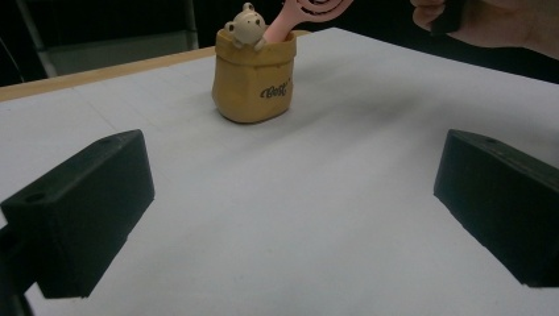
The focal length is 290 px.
Depth of the surface at column 187, row 186 from the viewer? Tell me briefly.
21.3 cm from the camera.
I need to know which is nearer the camera, the surface at column 169, row 80 or the surface at column 263, row 113. Tell me briefly.
I'd say the surface at column 263, row 113.
In this picture, how far from the camera is the surface at column 176, row 117? Tell me briefly.
Roughly 29.1 cm.
Which is nearer to the camera, would you say: the surface at column 49, row 100 or the surface at column 270, row 221? Tell me briefly.
The surface at column 270, row 221 is in front.
How far into the scene is the surface at column 189, row 144, counting from the camera? Tell me briefly.
25.6 cm, roughly.
